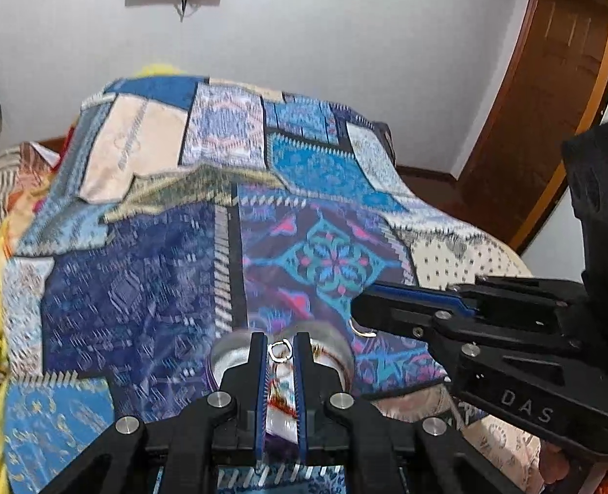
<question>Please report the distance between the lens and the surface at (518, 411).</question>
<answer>57 millimetres</answer>
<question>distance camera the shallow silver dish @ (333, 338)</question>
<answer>209 millimetres</answer>
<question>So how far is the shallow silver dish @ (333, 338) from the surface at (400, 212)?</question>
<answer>395 millimetres</answer>
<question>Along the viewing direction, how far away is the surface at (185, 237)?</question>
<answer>265 millimetres</answer>
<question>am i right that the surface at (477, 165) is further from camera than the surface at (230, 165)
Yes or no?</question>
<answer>yes</answer>
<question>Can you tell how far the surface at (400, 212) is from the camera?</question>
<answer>544 millimetres</answer>
